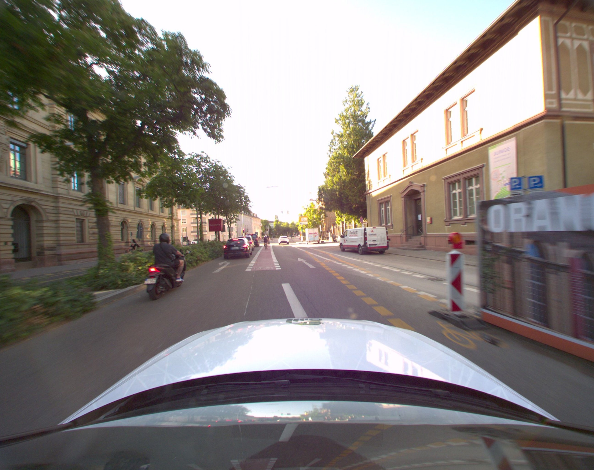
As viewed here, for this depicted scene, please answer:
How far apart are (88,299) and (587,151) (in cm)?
1775

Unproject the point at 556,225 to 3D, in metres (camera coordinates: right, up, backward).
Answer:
(3.17, 0.11, -2.76)

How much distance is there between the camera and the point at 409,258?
12.6m

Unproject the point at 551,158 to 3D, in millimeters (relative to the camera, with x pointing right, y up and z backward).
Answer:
(10002, 2962, -8884)

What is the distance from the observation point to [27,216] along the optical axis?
16.9 m

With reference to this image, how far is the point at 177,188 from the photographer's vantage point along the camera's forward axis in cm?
1413

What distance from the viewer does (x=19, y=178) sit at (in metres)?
16.1

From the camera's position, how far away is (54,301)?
426 cm

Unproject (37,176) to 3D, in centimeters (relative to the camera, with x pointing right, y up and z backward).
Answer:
(-2013, 432, -1696)

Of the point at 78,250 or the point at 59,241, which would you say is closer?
the point at 59,241

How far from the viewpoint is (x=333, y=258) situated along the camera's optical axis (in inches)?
555

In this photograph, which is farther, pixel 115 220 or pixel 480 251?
pixel 115 220

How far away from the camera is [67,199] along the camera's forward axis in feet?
61.2

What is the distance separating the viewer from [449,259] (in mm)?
3902

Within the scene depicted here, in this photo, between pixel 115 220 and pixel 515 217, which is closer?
pixel 515 217

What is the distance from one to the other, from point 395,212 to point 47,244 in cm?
2821

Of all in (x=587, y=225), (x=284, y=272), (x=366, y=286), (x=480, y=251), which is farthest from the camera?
(x=284, y=272)

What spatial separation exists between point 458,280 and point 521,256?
1.00 metres

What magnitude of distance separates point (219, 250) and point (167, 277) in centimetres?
1204

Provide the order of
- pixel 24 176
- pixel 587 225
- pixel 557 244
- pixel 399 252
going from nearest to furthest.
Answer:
1. pixel 587 225
2. pixel 557 244
3. pixel 399 252
4. pixel 24 176

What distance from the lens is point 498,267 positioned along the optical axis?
11.4ft

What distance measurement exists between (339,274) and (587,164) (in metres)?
11.3

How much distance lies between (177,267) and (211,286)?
1.16 meters
